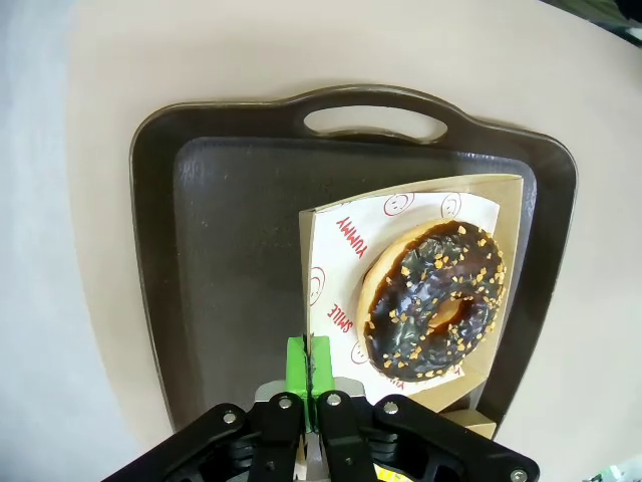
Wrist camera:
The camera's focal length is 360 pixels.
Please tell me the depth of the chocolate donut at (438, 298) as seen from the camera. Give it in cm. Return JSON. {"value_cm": 15.6}
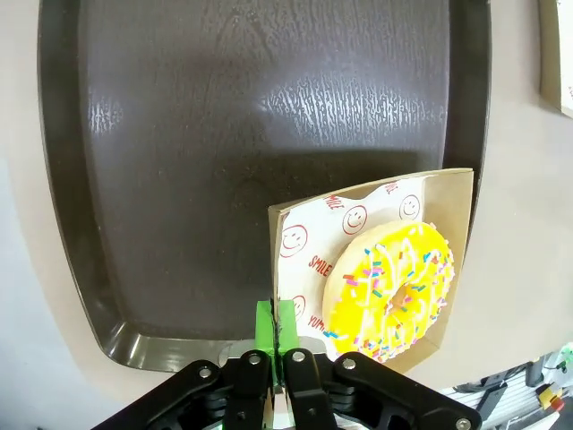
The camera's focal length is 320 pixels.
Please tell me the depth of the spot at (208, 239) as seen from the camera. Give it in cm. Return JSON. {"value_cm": 22.0}
